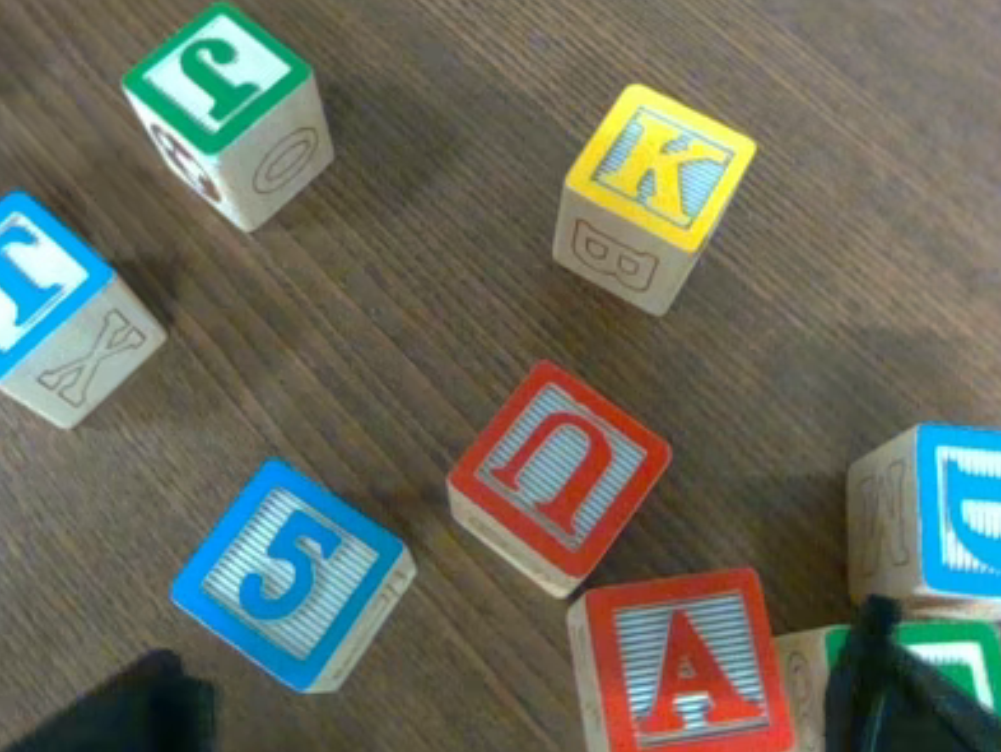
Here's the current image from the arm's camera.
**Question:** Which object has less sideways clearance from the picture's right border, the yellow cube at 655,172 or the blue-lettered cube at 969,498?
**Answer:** the blue-lettered cube

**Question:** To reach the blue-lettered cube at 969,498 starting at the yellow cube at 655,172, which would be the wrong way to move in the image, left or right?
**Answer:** left

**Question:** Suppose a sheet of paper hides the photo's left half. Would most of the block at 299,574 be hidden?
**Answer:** yes

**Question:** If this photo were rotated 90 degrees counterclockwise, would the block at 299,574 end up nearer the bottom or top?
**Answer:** bottom

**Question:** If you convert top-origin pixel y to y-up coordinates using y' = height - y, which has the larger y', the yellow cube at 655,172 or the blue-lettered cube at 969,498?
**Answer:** the yellow cube

